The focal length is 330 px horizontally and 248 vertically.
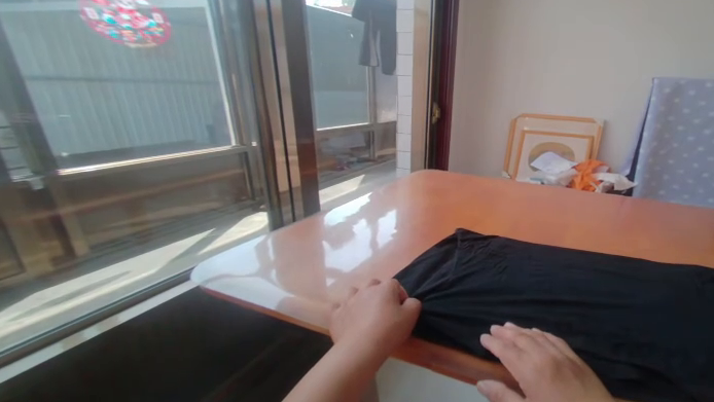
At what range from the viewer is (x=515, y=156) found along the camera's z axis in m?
1.642

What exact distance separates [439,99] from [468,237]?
1175 millimetres

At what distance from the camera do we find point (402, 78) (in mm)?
1633

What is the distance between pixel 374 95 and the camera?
138.80 inches

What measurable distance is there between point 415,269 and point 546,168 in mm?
1309

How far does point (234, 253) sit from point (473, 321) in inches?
20.97

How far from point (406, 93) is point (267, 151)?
0.922 m

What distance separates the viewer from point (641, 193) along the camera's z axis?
1179 millimetres

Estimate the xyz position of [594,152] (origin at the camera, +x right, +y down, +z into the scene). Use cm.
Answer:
(117.7, -29.9, 138.3)

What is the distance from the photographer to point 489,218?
2.505 ft

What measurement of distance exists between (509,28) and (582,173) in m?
1.042

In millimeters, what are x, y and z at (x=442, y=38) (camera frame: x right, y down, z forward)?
(359, -1000, 1376)

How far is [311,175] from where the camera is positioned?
1.079 m

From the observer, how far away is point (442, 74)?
1.448 metres

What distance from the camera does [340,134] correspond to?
2282mm

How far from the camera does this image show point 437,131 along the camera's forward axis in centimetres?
163.4

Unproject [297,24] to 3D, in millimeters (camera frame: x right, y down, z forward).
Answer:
(-147, -561, 816)

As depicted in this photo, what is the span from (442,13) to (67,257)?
276.2 cm
